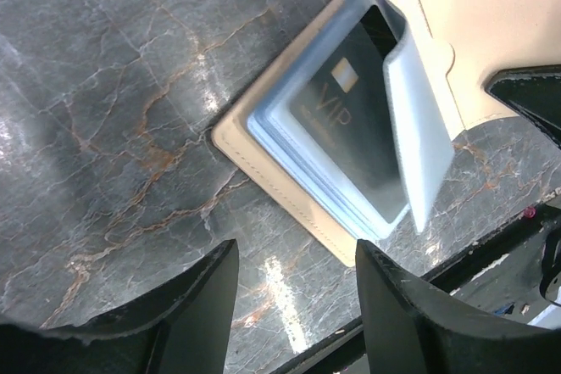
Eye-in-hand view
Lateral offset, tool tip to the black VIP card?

1.7 cm right

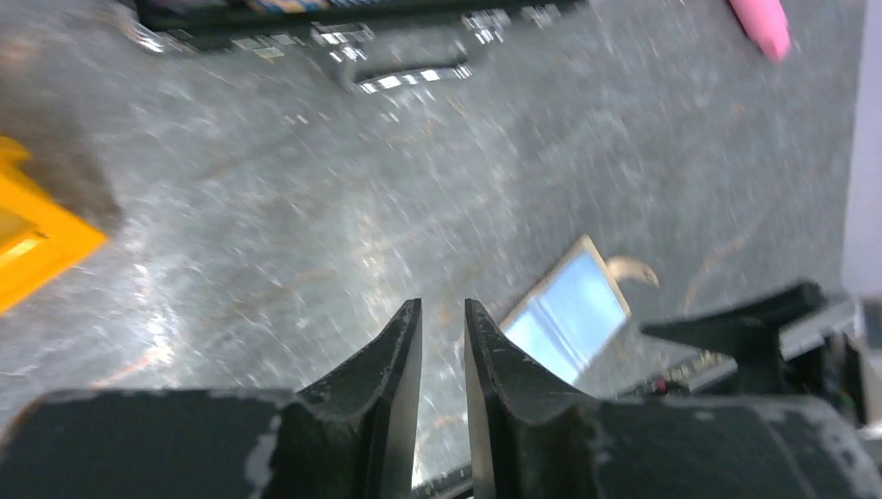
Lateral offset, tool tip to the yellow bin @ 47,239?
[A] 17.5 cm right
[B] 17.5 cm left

[B] 17.5 cm left

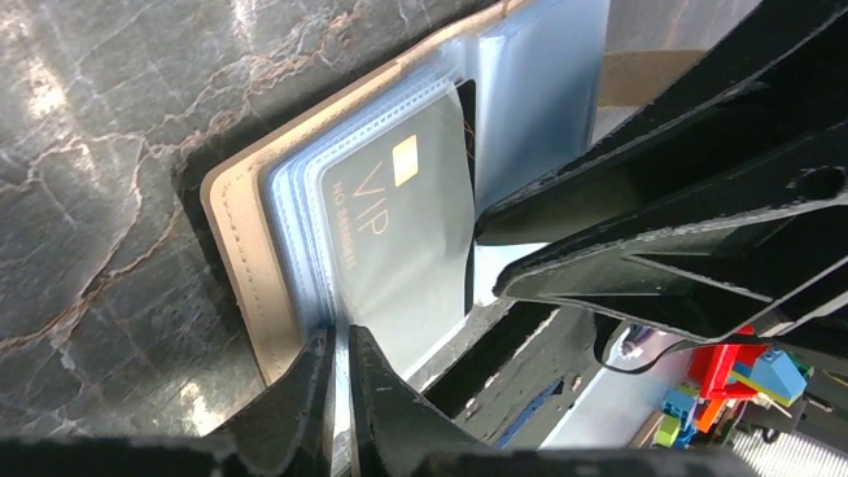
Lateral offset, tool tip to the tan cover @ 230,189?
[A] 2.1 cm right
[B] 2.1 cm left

[B] 2.1 cm left

